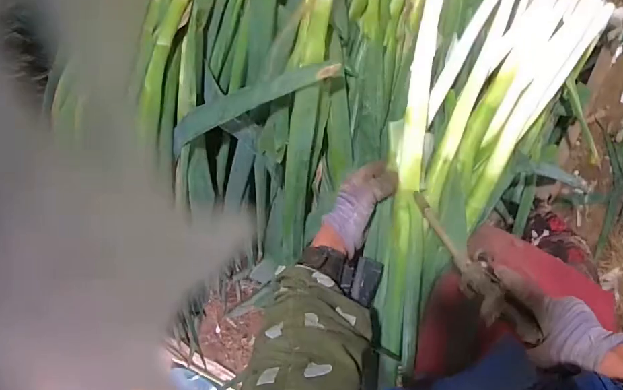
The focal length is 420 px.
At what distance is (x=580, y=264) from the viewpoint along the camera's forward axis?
64.2cm

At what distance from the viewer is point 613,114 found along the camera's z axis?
0.896 meters

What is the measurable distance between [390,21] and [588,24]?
30.4 cm

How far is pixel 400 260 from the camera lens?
0.492 metres

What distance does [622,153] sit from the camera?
926 mm

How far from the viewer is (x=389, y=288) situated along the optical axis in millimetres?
503

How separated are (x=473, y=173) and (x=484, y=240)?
0.143 meters

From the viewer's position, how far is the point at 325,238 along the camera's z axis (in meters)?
0.472

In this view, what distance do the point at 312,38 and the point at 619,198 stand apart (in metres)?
1.031

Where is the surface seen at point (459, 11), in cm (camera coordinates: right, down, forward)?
(20.5, -26.6, 52.8)

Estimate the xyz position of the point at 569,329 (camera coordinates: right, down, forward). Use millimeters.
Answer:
(245, 148, 344)

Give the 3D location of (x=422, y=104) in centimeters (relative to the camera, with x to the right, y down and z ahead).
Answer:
(13.7, -11.3, 49.3)

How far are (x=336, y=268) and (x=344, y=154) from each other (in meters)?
0.186

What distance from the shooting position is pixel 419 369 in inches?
17.40

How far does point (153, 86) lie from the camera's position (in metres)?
0.512

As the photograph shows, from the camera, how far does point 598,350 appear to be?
311 mm

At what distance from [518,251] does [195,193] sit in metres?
0.507

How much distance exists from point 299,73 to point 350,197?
161 mm
